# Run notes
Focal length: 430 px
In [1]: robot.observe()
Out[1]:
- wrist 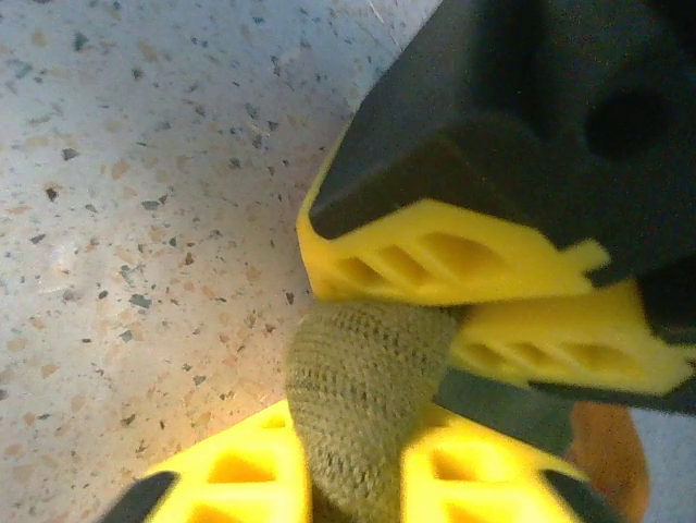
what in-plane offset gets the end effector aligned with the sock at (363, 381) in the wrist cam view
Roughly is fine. 0 cm to the right, 2 cm up
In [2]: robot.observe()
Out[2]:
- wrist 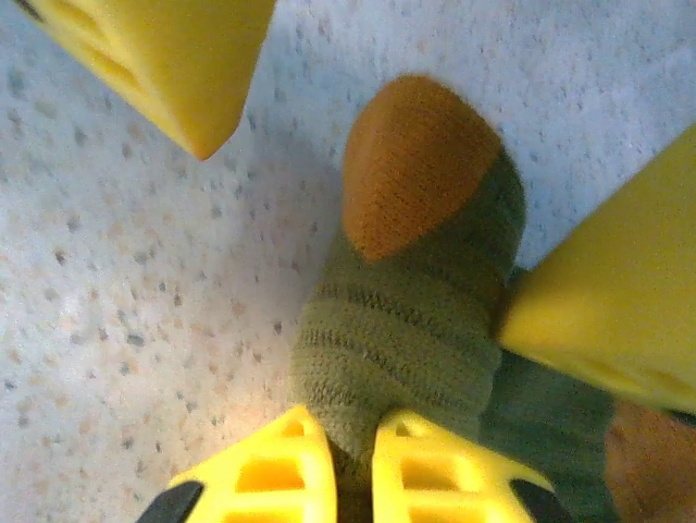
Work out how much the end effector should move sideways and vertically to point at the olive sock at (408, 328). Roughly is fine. 1 cm to the right, 2 cm up
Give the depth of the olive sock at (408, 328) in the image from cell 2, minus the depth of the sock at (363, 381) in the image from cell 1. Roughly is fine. 2 cm
